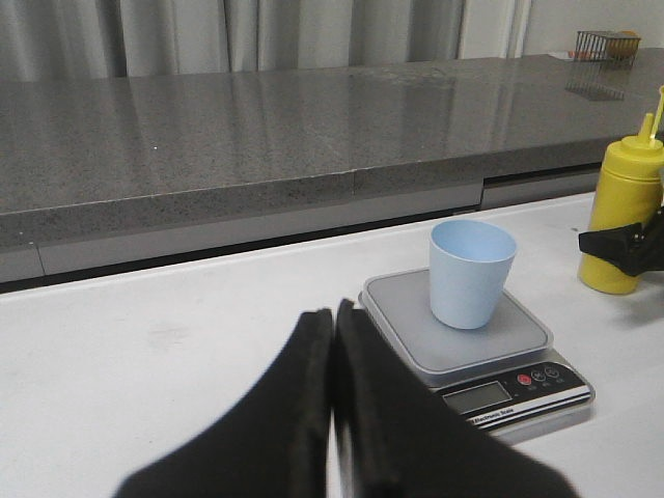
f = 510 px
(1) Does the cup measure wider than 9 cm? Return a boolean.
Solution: False
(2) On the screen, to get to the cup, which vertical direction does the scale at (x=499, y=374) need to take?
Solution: Up
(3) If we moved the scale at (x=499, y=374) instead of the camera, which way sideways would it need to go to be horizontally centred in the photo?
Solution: Left
